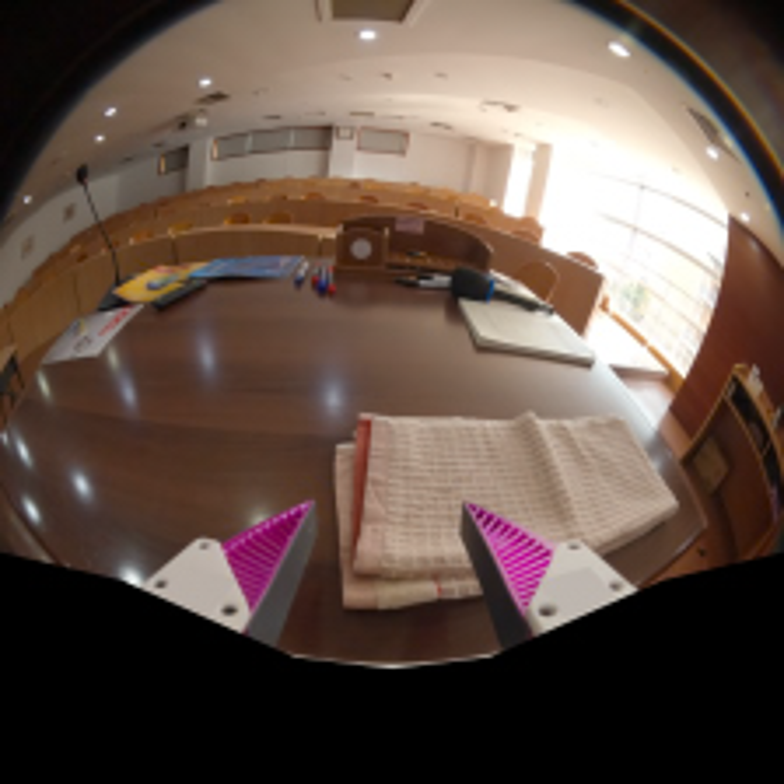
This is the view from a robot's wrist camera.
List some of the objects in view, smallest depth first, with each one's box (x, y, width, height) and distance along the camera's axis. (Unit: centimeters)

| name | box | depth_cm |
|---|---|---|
| beige folded towel | [336, 444, 144, 165] | 16.2 |
| beige folded towel | [354, 413, 325, 168] | 25.8 |
| white notebook | [458, 298, 137, 70] | 53.3 |
| black remote control | [154, 280, 52, 28] | 53.4 |
| yellow booklet | [112, 262, 94, 42] | 58.4 |
| black microphone | [452, 266, 101, 49] | 61.2 |
| wooden desk clock | [336, 214, 158, 62] | 67.8 |
| blue booklet | [189, 256, 115, 24] | 70.4 |
| wooden chair | [511, 262, 49, 39] | 190.1 |

